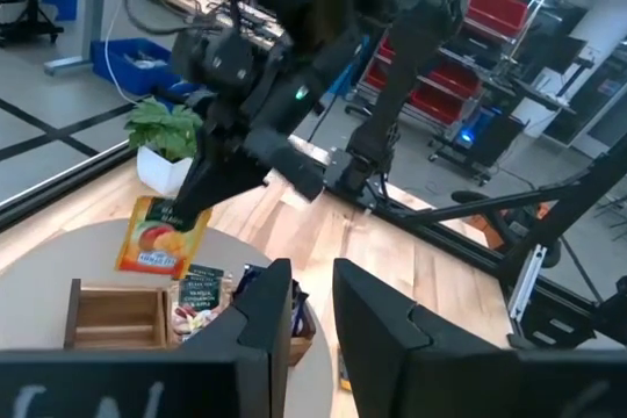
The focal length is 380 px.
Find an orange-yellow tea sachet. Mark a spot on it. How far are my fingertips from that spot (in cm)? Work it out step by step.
Where the fingertips would meet: pixel (314, 278), depth ≈ 11.0 cm
Orange-yellow tea sachet: pixel (164, 236), depth ≈ 31.2 cm
Forward = object depth - fingertip depth = 31.2 - 11.0 = 20.2 cm
Right of the fingertips ≈ -10.6 cm
Down from the fingertips ≈ 0.1 cm
Straight-line distance = √(forward² + right² + down²) = √(20.2² + (-10.6)² + 0.1²) = 22.8 cm
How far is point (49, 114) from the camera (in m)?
2.101
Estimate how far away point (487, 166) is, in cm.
370.5
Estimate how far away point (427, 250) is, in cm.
75.8
